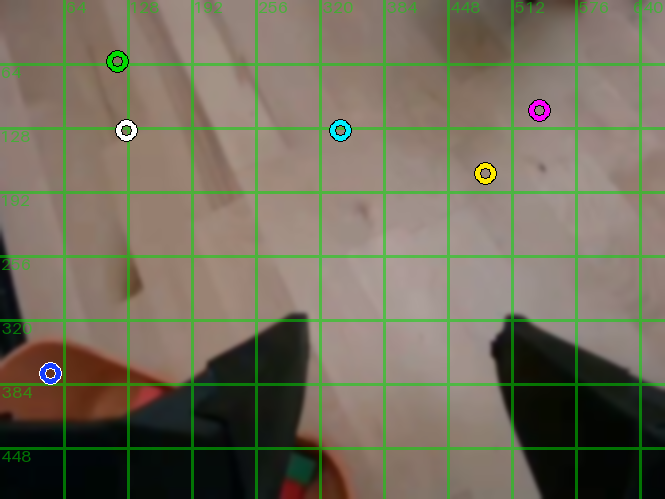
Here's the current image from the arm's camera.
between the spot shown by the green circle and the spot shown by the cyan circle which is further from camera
spot shown by the green circle
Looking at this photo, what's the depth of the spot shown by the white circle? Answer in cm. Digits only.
38.4
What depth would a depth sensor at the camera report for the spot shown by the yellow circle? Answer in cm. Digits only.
31.6
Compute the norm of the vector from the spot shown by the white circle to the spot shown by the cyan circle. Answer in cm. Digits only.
18.0
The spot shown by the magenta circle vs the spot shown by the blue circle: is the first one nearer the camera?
no
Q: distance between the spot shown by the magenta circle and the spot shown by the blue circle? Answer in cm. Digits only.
36.7
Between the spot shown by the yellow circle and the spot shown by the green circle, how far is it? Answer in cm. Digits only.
33.3
